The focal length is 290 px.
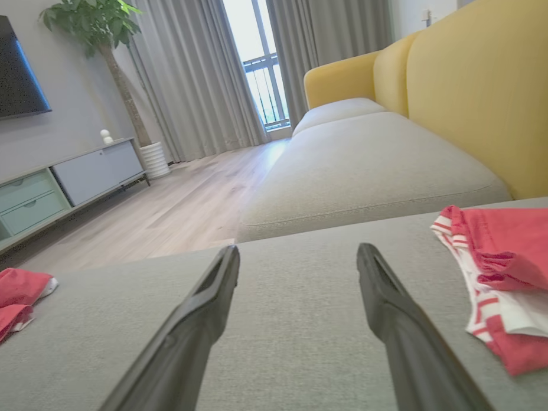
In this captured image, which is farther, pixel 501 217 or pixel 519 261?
pixel 501 217

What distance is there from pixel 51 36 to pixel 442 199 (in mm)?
3469

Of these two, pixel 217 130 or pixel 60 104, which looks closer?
pixel 60 104

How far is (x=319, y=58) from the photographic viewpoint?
3.298 meters

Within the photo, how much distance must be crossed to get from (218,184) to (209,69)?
6.015ft

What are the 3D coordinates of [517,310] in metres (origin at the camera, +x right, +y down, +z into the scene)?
(0.157, 0.067, 0.169)

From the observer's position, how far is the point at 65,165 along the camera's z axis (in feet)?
7.233

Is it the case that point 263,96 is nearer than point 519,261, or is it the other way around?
point 519,261

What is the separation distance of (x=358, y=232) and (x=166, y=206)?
2012 mm

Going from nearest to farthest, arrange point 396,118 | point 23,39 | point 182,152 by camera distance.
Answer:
1. point 396,118
2. point 23,39
3. point 182,152

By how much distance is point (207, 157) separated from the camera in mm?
3838

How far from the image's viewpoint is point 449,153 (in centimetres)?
64.9

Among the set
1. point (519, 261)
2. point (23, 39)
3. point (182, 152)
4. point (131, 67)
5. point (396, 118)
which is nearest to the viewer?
point (519, 261)

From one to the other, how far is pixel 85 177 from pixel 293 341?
2.601 m

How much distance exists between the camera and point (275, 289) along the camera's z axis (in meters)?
0.293

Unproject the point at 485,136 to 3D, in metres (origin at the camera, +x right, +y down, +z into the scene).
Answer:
(0.466, -0.153, 0.620)

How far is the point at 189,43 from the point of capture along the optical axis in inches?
137.42

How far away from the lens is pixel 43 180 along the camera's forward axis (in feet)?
6.717

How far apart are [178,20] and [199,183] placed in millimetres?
2053

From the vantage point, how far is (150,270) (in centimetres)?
43.3

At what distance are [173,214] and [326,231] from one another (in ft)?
5.595

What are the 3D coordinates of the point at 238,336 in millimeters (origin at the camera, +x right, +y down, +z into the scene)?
(-30, 113, 244)

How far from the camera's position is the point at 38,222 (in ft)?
6.415
